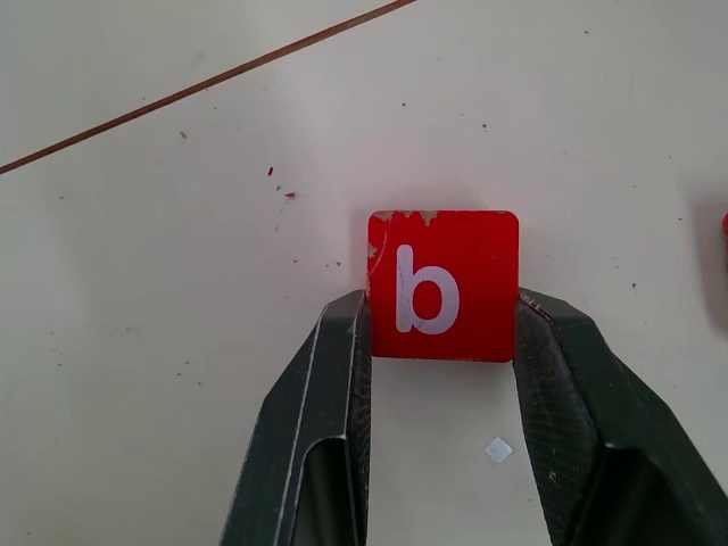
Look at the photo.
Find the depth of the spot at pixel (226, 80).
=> about 12.0 cm
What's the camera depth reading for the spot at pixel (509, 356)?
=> about 9.4 cm
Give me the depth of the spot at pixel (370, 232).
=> about 9.8 cm
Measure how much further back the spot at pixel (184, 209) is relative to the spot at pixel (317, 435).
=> about 5.8 cm
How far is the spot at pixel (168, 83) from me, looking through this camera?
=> about 12.1 cm
